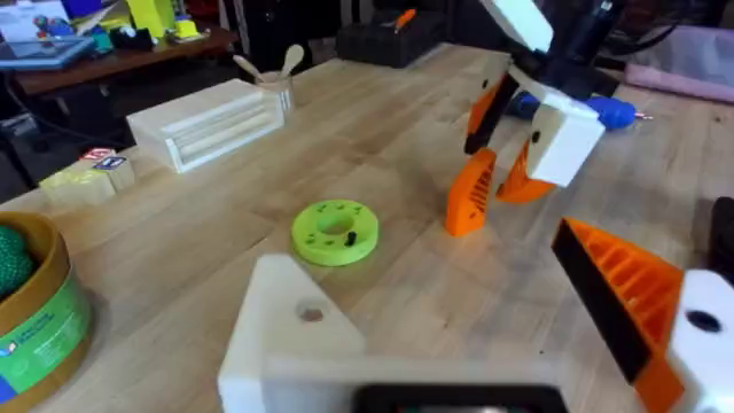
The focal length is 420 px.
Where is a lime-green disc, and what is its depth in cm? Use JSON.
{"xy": [335, 231], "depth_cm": 44.7}
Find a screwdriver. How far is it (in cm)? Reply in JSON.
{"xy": [617, 113], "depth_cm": 59.0}
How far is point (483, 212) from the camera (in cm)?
44.0
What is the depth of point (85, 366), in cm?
33.4
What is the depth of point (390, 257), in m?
0.42
